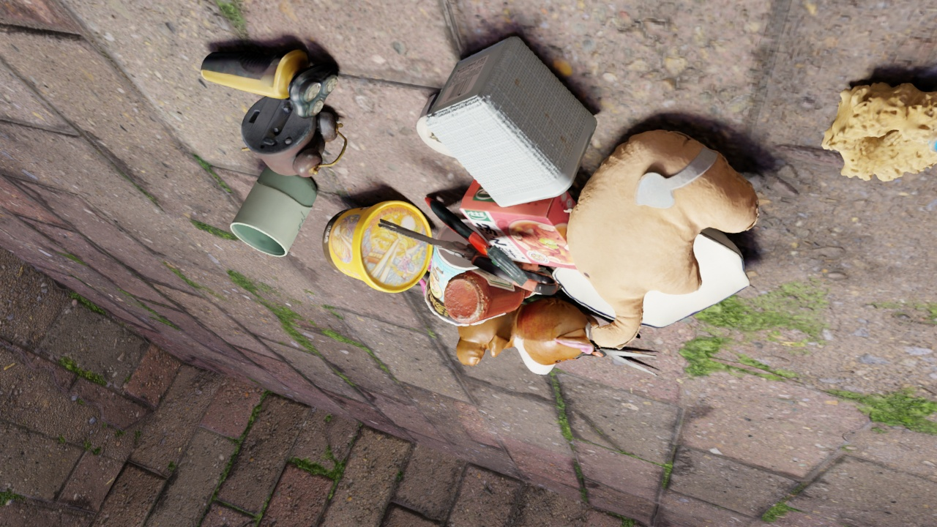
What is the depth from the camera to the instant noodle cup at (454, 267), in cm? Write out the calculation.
Edge pixels: (451, 230), (448, 322)
Real size parallel to the image plane ≈ 12.1 cm
Size in pixels = √((451 − 448)² + (322 − 230)²) = 92 px
Focal length ≈ 670 px
Depth = focal length × real size ÷ size in pixels = 670 × 12.1 ÷ 92 = 88.1 cm
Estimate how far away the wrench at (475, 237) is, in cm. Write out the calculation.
Edge pixels: (426, 197), (526, 282)
Real size parallel to the image plane ≈ 14.3 cm
Size in pixels = √((526 − 426)² + (282 − 197)²) = 131 px
Depth = focal length × real size ÷ size in pixels = 670 × 14.3 ÷ 131 = 73.1 cm
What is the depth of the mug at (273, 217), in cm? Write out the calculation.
Edge pixels: (297, 176), (258, 250)
Real size parallel to the image plane ≈ 11.6 cm
Size in pixels = √((297 − 258)² + (250 − 176)²) = 84 px
Depth = focal length × real size ÷ size in pixels = 670 × 11.6 ÷ 84 = 92.5 cm
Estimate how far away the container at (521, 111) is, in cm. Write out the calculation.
Edge pixels: (455, 65), (570, 187)
Real size parallel to the image plane ≈ 14.3 cm
Size in pixels = √((570 − 455)² + (187 − 65)²) = 168 px
Depth = focal length × real size ÷ size in pixels = 670 × 14.3 ÷ 168 = 57.0 cm
